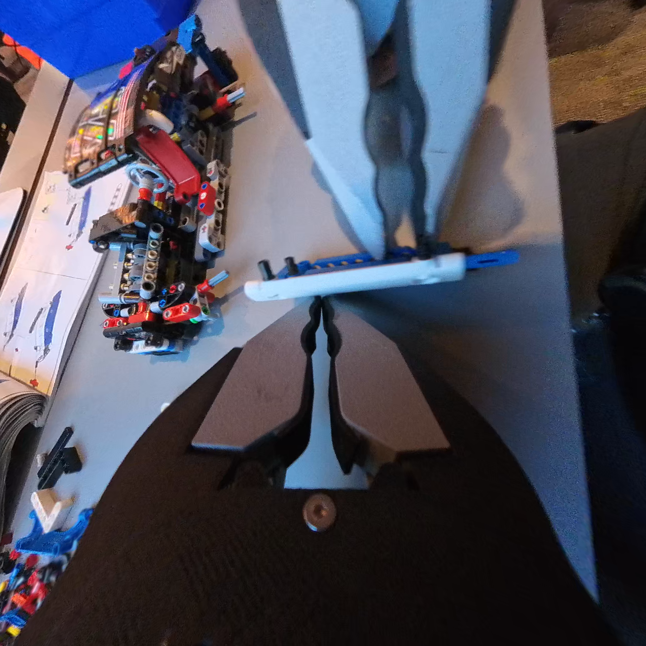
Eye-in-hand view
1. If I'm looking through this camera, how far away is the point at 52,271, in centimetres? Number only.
29.8
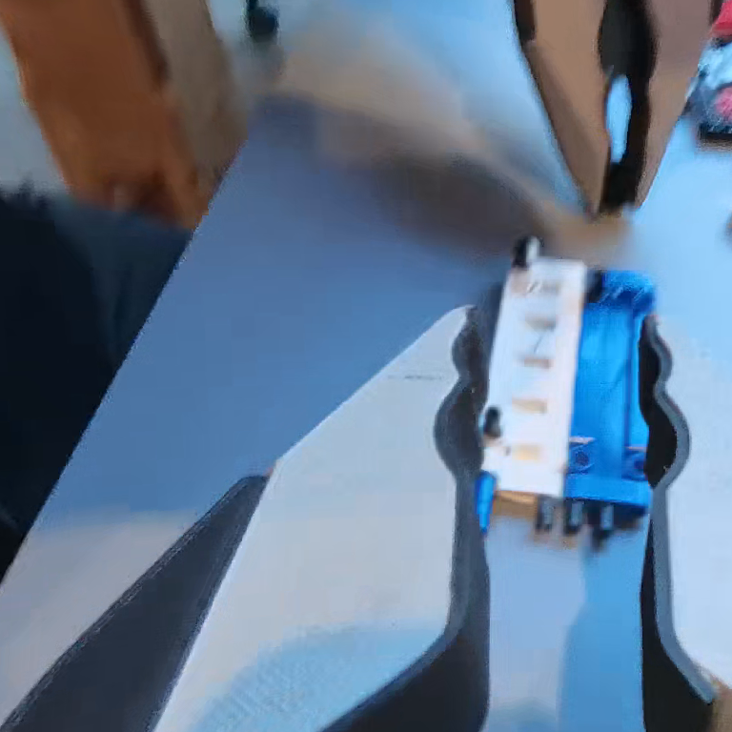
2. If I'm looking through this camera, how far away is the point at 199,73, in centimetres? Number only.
110.0
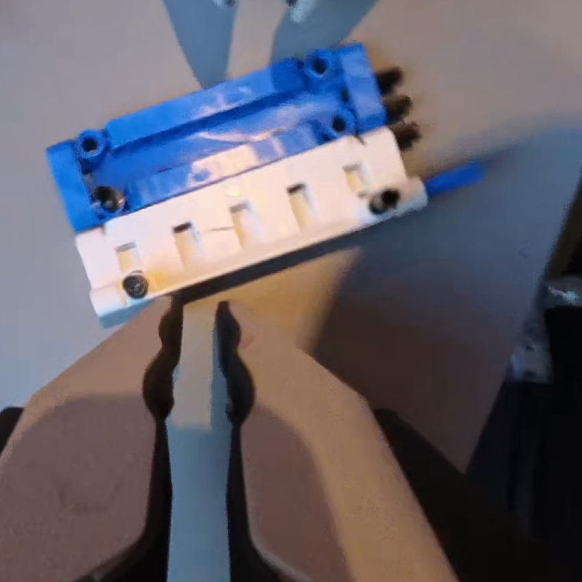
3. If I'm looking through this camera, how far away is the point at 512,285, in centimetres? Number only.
16.9
